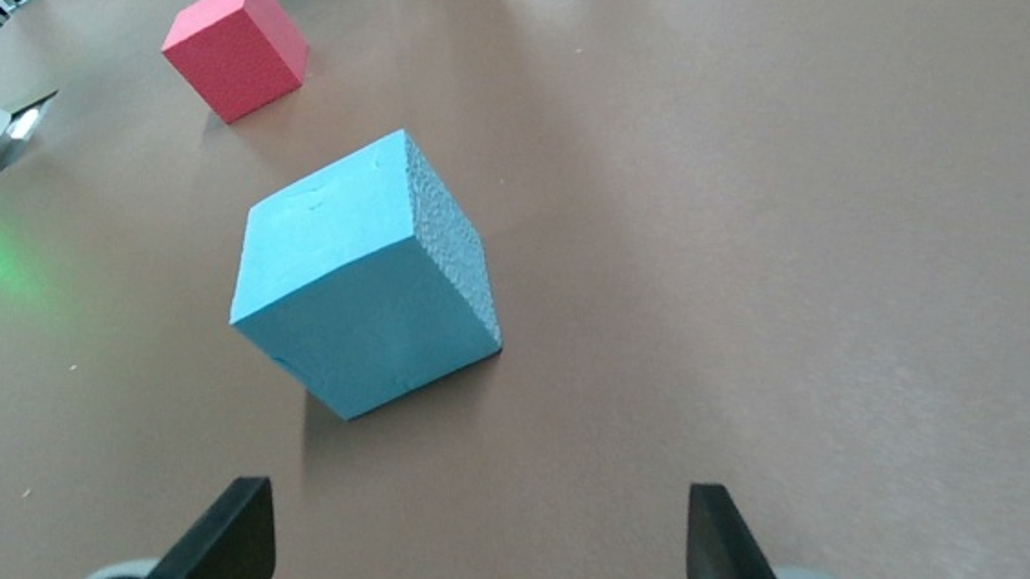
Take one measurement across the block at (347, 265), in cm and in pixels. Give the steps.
True size ≈ 8.0 cm
Edges: (303, 179), (412, 390)
Size in the image = √((412 − 303)² + (390 − 179)²) = 237 px
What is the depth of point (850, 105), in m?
0.25
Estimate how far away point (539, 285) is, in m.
0.25
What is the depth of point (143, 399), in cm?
29.9
